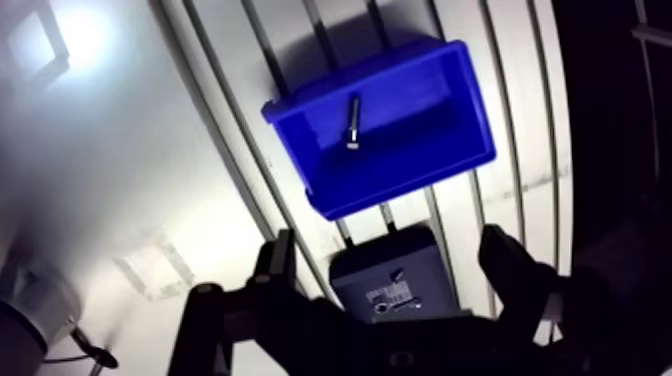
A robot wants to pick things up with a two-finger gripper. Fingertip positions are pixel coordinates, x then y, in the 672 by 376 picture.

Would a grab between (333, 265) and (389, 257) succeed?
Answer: No

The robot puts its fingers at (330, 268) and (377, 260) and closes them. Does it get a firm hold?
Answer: No

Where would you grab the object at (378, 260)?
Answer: [[371, 234], [391, 270]]

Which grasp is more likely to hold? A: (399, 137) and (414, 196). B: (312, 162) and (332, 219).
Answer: A

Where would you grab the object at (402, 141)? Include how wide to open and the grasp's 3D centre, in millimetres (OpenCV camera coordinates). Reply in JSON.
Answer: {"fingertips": [[377, 45], [391, 81]], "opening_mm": 31, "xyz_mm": [49, -100, 283]}

